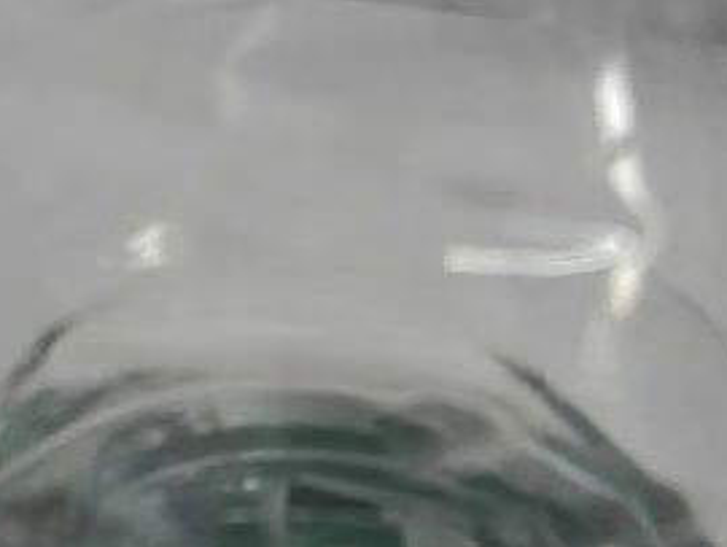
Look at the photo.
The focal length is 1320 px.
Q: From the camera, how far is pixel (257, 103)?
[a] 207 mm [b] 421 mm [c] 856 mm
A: b
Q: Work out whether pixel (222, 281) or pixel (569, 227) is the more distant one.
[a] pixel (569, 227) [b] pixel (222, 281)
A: a
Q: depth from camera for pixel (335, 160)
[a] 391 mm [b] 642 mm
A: a
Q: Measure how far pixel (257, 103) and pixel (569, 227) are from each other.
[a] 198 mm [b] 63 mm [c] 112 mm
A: c
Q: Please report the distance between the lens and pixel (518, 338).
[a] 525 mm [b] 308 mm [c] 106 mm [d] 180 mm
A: b
